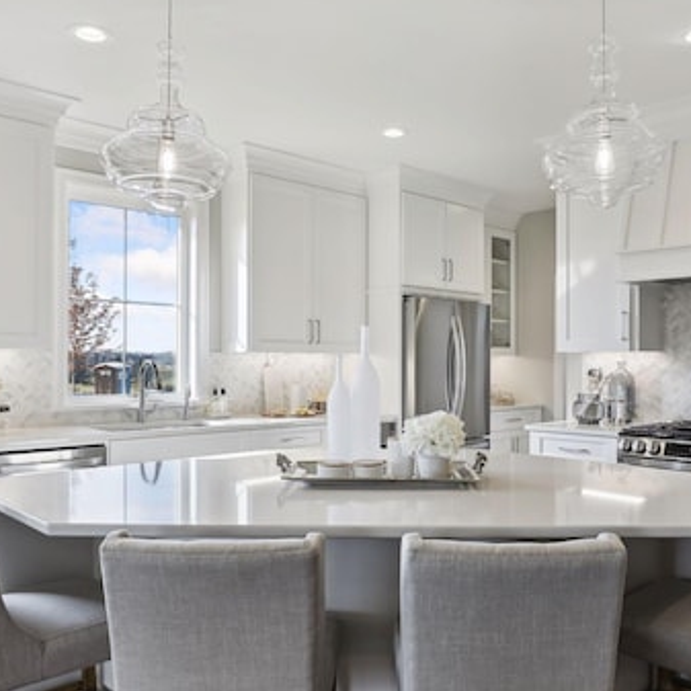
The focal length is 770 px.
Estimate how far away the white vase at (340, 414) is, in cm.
245.1
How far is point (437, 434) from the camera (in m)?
2.254
